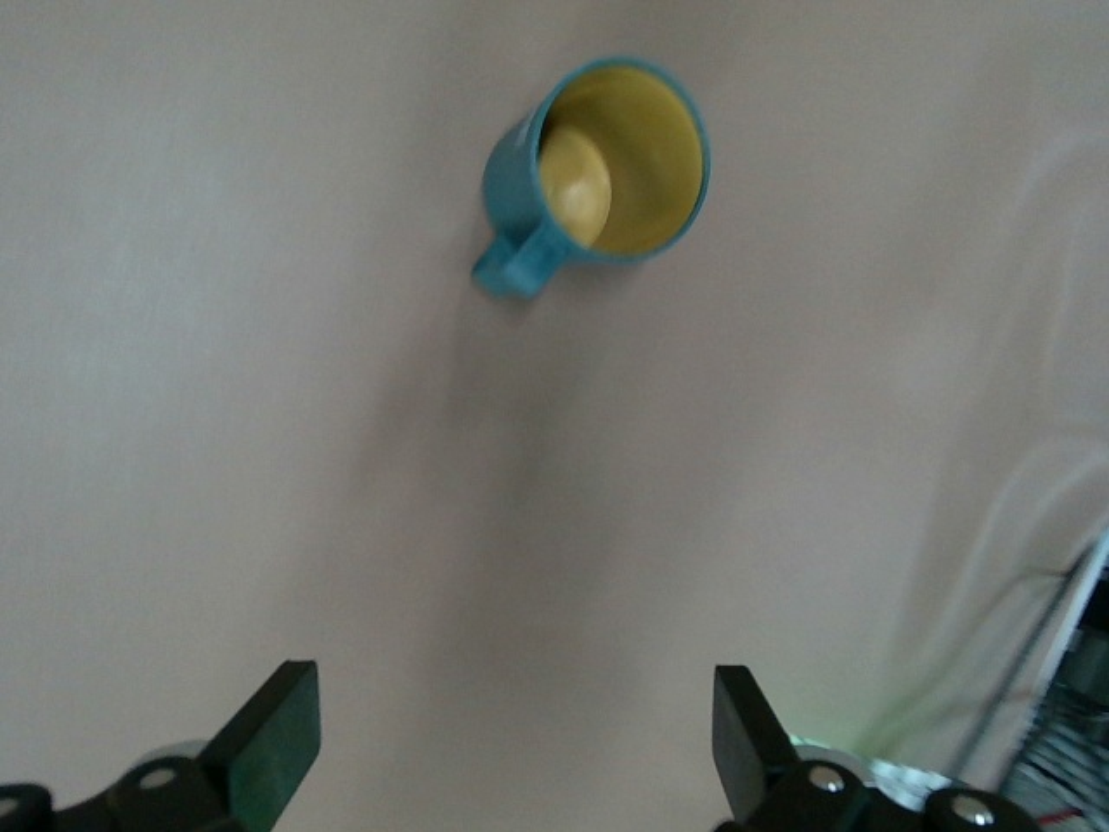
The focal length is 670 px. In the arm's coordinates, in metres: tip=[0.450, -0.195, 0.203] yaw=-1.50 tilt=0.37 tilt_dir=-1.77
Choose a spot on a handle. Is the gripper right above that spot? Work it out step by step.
Handle: at (510, 269)
Going straight down, the gripper lands at: (403, 472)
Offset right in the image: about 0.047 m
Offset up in the image: about 0.104 m
Image right, in the arm's axes = (cos(yaw), sin(yaw)) = (cos(-1.50), sin(-1.50)) = (0.071, -0.997)
Image up, in the arm's axes = (-sin(yaw), cos(yaw)) = (0.997, 0.071)
Move = offset right * image right + offset up * image up = 0.047 * (0.071, -0.997) + 0.104 * (0.997, 0.071) = (0.107, -0.039) m
Goal = tip + move = (0.450, -0.195) + (0.107, -0.039) = (0.557, -0.234) m
Distance to move = sqrt(0.107^2 + (-0.039)^2) = 0.114 m
Lined up (within 0.02 m)? 0.114 >= 0.02, so no
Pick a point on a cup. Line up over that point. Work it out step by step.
Cup: at (598, 181)
Going straight down, the gripper lands at: (403, 472)
Offset right in the image: about 0.112 m
Offset up in the image: about 0.153 m
Image right, in the arm's axes = (cos(yaw), sin(yaw)) = (cos(-1.50), sin(-1.50)) = (0.071, -0.997)
Image up, in the arm's axes = (-sin(yaw), cos(yaw)) = (0.997, 0.071)
Move = offset right * image right + offset up * image up = 0.112 * (0.071, -0.997) + 0.153 * (0.997, 0.071) = (0.160, -0.101) m
Goal = tip + move = (0.450, -0.195) + (0.160, -0.101) = (0.610, -0.296) m
Distance to move = sqrt(0.160^2 + (-0.101)^2) = 0.189 m
Lined up already (within 0.02 m)? 0.189 >= 0.02, so no
